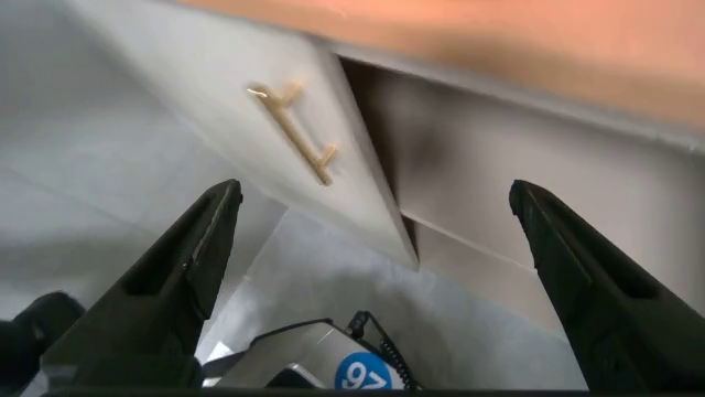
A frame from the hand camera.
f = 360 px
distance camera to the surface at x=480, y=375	767 mm
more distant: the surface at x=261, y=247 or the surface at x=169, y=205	the surface at x=261, y=247
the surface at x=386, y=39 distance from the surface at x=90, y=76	550 mm
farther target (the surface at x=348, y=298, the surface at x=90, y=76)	the surface at x=348, y=298
